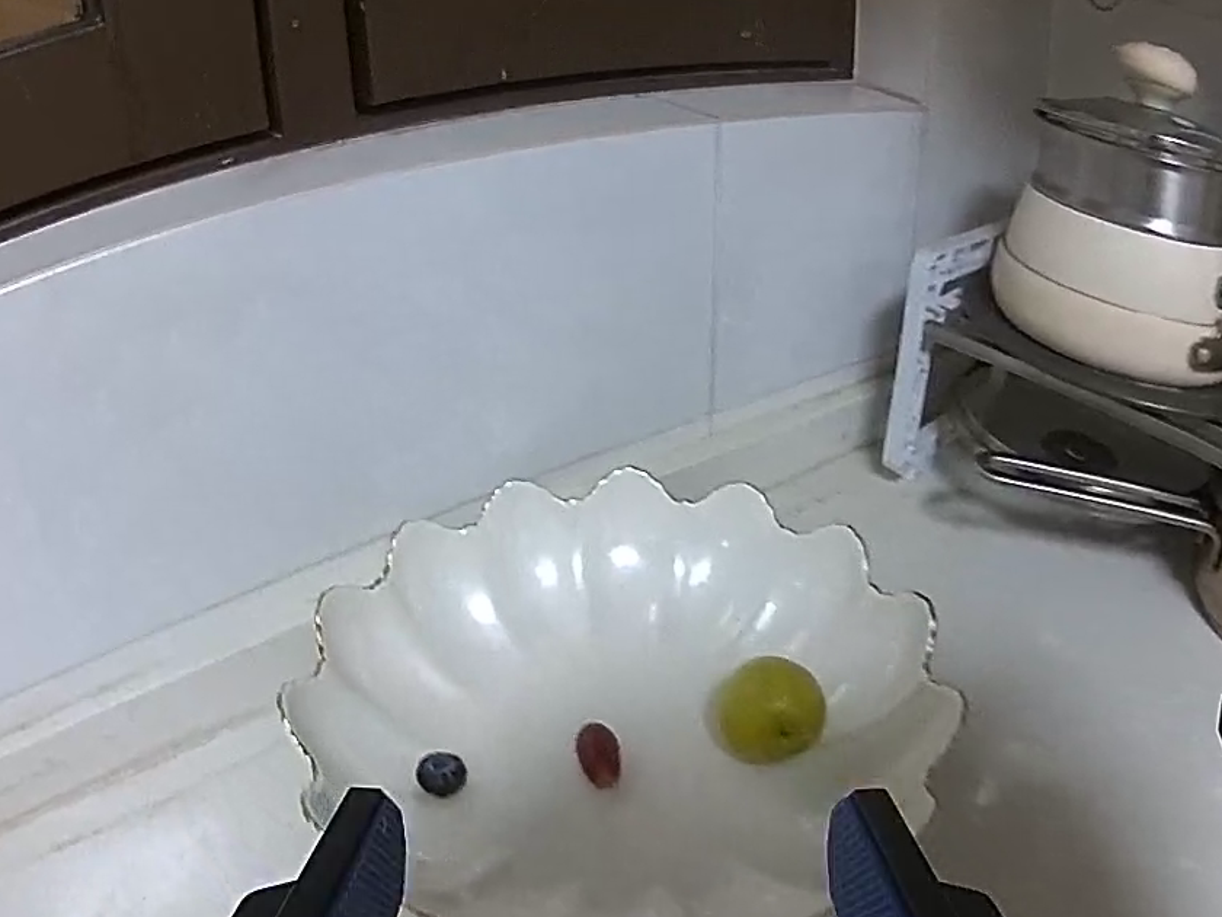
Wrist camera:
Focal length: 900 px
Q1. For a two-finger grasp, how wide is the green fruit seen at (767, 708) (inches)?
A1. 2.0

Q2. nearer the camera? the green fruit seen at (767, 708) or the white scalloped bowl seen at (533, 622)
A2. green fruit

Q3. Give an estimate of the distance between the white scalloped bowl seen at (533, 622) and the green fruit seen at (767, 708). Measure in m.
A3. 0.142

